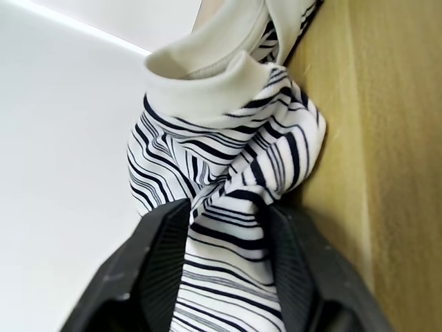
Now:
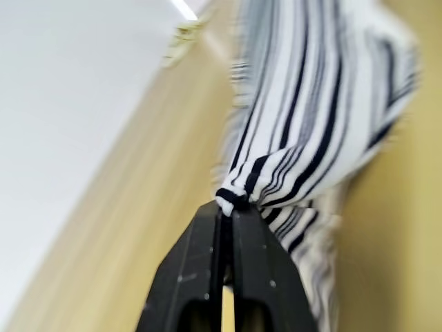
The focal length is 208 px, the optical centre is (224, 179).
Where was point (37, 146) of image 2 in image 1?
[62, 254]
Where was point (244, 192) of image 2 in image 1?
moved
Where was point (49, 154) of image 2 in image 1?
[74, 257]
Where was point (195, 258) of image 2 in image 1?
on the gripper
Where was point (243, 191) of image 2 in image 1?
moved
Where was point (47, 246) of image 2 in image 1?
out of view
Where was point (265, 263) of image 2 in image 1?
on the gripper
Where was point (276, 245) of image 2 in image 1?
on the gripper
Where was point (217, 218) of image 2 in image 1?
on the gripper
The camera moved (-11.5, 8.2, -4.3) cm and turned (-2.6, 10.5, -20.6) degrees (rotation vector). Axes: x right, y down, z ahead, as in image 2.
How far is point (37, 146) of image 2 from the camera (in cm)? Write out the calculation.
Match in image 1: (62, 254)
Lens distortion: small
With the camera's turn undone = (62, 254) rotated by (2.6, -10.5, 20.6) degrees = (-27, 177)
Shift in x = -27 - 37 = -64 px
Pixels from centre = -27 - 224 = -251 px
Depth = (focal length · move right - pixels from centre · move ahead) / shift = (208 · (-11.5) - (-251) · (-4.3)) / (-64) = (-2392 - 1079.3) / (-64) = -3471.3 / (-64) = 54.2 cm
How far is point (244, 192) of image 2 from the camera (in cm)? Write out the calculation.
Match in image 1: it moved, so can't triangulate
Depth by eye ≈ 8.6 cm
